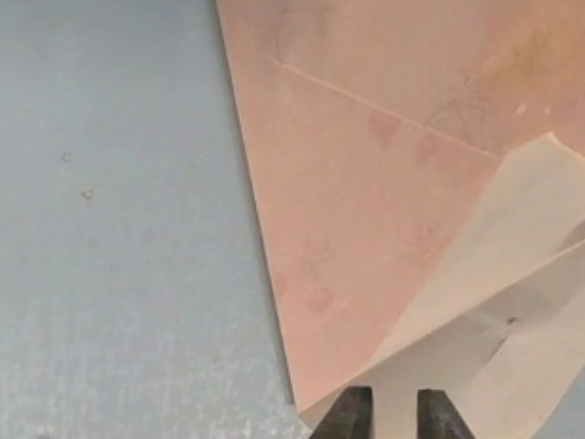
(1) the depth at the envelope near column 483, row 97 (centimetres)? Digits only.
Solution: 20.3
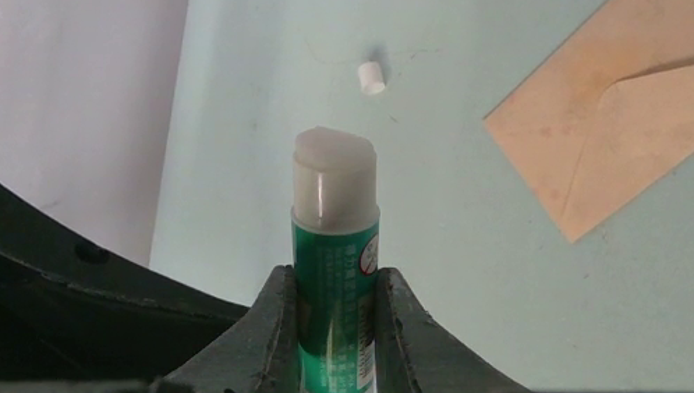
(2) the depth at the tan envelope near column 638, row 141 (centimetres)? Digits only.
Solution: 37.0
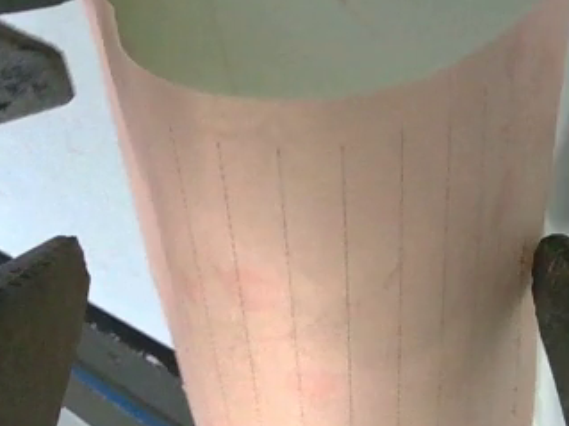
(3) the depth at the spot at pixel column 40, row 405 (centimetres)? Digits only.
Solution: 12.6
